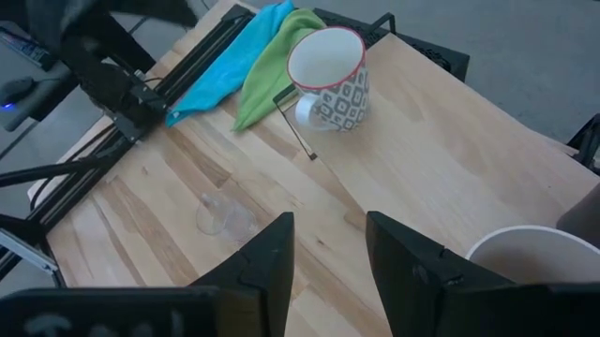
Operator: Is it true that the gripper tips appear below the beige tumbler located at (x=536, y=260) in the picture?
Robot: No.
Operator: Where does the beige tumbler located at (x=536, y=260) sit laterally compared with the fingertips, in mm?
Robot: 147 mm to the right.
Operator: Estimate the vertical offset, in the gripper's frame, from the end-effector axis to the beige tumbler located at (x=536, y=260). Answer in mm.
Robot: 72 mm down.
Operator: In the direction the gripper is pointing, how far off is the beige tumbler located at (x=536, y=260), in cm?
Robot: 7.2 cm.
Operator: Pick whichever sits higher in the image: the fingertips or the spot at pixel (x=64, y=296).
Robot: The fingertips.
